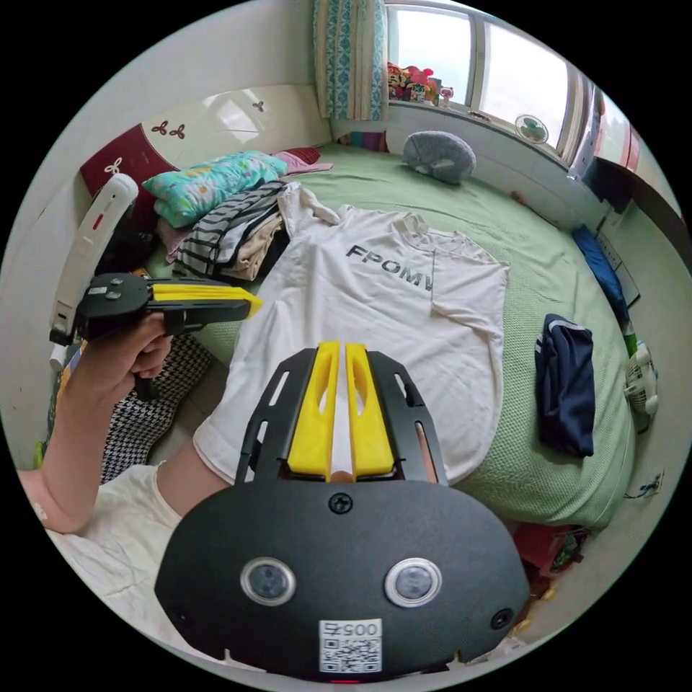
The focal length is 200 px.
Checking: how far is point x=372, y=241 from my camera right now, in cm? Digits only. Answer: 48.2
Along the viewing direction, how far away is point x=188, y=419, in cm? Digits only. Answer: 74.3
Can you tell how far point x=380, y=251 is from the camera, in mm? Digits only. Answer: 467
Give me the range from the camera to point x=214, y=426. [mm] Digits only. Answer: 288
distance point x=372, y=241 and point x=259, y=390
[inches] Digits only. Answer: 17.4
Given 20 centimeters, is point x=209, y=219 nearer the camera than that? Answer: No
